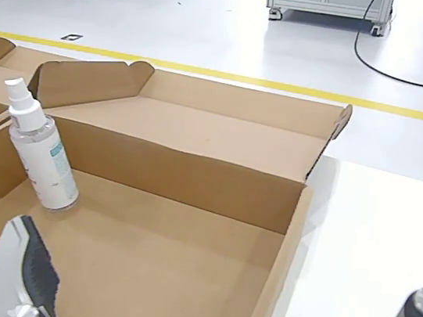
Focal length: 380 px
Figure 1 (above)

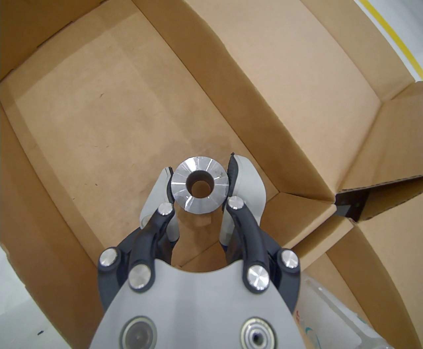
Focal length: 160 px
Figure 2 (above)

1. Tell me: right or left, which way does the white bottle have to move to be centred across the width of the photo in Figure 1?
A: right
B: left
A
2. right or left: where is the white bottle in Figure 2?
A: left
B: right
B
